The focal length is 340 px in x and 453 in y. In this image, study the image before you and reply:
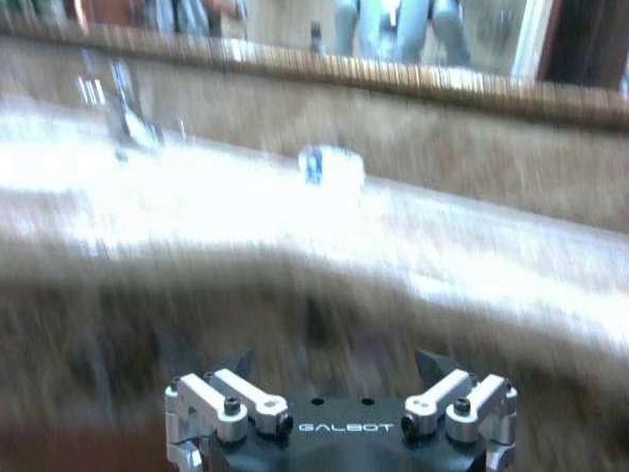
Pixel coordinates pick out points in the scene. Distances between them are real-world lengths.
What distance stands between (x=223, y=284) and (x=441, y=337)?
0.719 ft

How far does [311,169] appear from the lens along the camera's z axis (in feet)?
2.130

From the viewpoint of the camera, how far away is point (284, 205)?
0.488 m

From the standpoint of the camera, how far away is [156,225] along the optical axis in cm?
39.1

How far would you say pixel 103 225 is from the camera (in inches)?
15.12

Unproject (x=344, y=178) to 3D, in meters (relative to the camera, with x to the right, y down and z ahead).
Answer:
(0.055, -0.079, 0.639)

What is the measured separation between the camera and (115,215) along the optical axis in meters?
0.407

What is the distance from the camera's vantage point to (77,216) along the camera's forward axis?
388 mm

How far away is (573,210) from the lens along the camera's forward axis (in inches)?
24.38

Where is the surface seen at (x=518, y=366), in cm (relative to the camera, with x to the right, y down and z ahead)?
(17.6, 8.4, 29.1)

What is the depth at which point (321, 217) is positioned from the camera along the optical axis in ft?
1.530

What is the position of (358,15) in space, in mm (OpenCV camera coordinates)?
(182, -678, 1424)

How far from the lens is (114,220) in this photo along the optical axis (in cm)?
39.7
